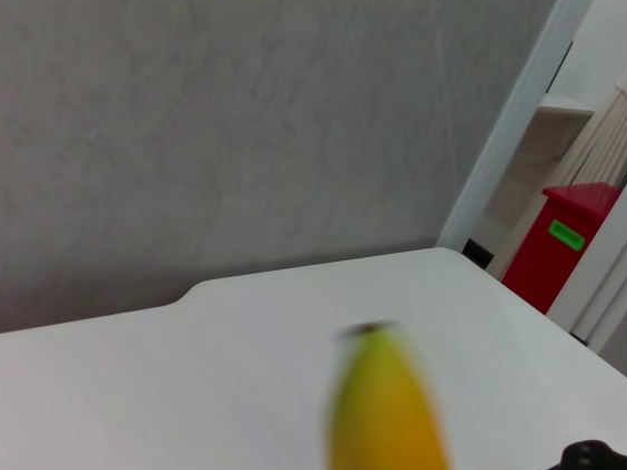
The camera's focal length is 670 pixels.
line length the spot at pixel [444, 10] to the red box at [562, 247]: 105.8 cm
depth at the red box at [562, 247]: 152.2 cm
Distance (the spot at pixel [77, 64], the spot at pixel [546, 193]): 129.5 cm
the spot at pixel [87, 366] distance from lens: 44.0 cm
line length the spot at pixel [270, 221] to the spot at pixel [441, 348]: 19.3 cm
Euclidean distance the spot at pixel [87, 366] to the spot at pixel [100, 68]: 19.3 cm
the spot at pixel [444, 10] range from camera: 58.6 cm
